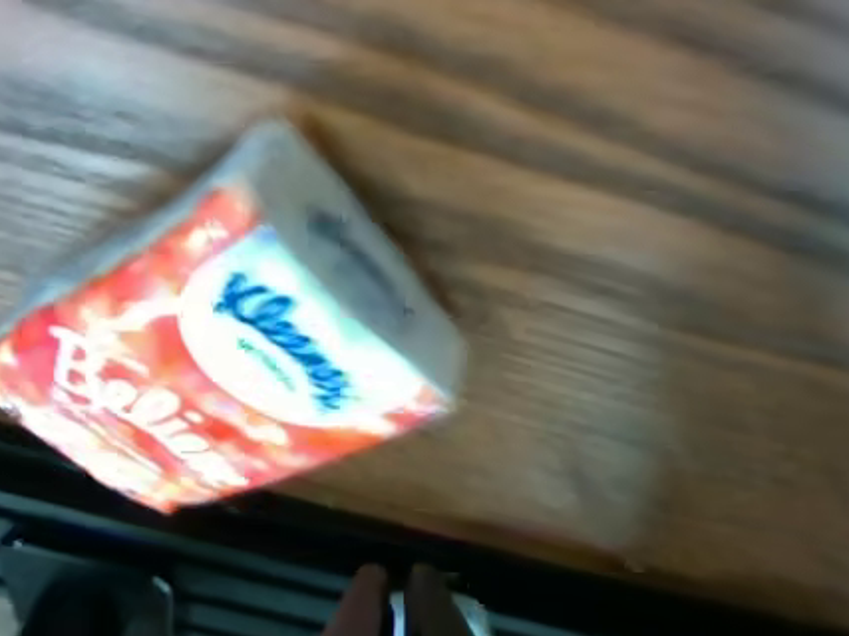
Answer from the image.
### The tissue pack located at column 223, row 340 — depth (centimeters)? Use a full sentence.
The distance between the lens and the tissue pack located at column 223, row 340 is 9.3 cm.

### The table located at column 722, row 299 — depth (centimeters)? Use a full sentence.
The distance between the lens and the table located at column 722, row 299 is 11.7 cm.

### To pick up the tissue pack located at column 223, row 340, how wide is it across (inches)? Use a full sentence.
The tissue pack located at column 223, row 340 is approximately 1.9 in in width.

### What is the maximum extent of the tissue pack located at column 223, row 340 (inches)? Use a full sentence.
The object referred to as the tissue pack located at column 223, row 340 is roughly 2.7 in long.

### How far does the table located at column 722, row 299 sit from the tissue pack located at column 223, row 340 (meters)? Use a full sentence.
The direct distance between the tissue pack located at column 223, row 340 and the table located at column 722, row 299 works out to 0.088 m.

